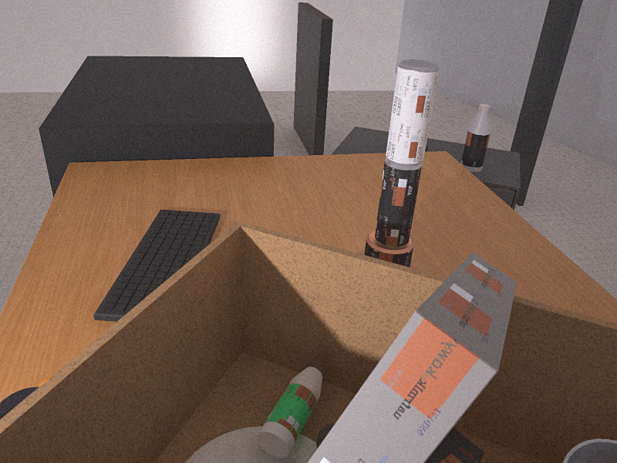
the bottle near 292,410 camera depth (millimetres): 625
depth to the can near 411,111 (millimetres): 683
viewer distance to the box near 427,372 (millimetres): 318
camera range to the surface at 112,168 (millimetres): 1336
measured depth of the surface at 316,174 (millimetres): 1374
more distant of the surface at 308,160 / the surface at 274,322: surface at 308,160
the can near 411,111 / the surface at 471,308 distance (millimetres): 364
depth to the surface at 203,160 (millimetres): 1410
